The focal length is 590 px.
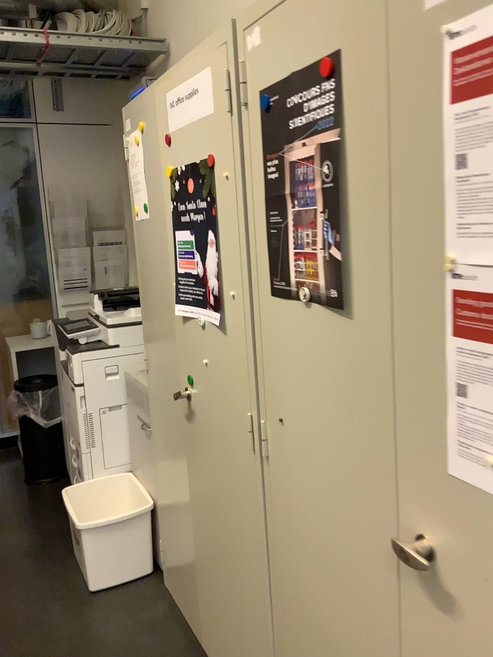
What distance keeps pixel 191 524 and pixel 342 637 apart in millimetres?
861

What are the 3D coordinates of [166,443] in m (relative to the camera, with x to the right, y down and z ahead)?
(-0.28, 0.40, 2.06)

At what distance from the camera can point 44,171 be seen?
12.8 ft

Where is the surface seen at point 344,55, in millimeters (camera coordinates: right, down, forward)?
(153, -427, 909)

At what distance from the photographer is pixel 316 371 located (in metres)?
1.13

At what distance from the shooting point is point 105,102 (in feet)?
13.5

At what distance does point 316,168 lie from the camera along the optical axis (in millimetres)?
1039

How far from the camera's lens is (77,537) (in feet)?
8.07

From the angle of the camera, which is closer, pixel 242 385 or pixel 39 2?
pixel 242 385

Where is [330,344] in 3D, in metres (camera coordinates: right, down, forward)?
(0.15, 0.03, 1.07)

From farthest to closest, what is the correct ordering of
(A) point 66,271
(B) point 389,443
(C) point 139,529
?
(A) point 66,271 > (C) point 139,529 > (B) point 389,443

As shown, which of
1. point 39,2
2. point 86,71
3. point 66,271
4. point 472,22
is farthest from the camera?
point 66,271

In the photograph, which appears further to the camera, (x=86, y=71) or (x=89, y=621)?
(x=86, y=71)

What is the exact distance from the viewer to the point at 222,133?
53.5 inches

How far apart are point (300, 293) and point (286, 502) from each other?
492 mm

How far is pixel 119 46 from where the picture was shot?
115 inches

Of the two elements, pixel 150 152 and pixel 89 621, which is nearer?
pixel 150 152

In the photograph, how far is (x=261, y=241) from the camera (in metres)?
1.25

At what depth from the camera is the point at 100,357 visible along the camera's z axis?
272 centimetres

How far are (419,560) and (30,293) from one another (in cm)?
374

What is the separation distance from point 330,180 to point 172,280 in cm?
86

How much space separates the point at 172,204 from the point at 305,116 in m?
0.73

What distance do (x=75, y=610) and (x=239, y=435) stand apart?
51.7 inches
